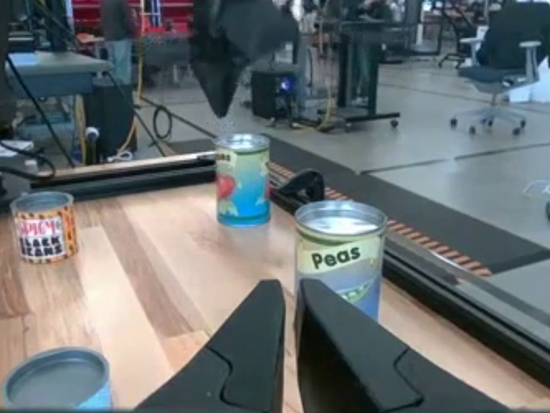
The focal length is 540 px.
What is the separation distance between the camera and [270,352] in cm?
7.2

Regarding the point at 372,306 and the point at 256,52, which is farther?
the point at 256,52

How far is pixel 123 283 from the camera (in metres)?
0.514

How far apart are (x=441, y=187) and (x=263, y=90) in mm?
2227

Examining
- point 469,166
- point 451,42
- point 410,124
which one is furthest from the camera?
point 451,42

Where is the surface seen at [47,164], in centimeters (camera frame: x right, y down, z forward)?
(-35.1, -6.5, 80.2)

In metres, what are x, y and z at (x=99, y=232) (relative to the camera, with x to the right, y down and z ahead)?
(-0.212, 0.031, 0.633)

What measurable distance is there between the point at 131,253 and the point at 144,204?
0.517ft

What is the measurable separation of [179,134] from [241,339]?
446.2 cm

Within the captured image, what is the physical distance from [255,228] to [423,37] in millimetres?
5192

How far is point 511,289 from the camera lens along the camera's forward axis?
219.6 centimetres

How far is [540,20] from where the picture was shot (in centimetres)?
440.8

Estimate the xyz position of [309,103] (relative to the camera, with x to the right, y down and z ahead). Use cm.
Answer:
(31.0, -95.2, 499.6)

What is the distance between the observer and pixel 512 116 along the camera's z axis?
184.90 inches

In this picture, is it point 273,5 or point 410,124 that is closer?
point 273,5

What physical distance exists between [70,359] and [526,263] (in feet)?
7.894

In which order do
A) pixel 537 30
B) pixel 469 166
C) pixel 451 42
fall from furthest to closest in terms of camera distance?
pixel 451 42
pixel 537 30
pixel 469 166

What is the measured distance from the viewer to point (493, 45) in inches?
179.61

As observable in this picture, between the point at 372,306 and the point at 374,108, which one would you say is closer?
the point at 372,306

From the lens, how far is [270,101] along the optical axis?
197.49 inches

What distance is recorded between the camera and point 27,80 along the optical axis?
1.094m

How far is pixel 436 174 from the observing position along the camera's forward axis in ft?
11.820

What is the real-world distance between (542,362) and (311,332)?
35.3 cm
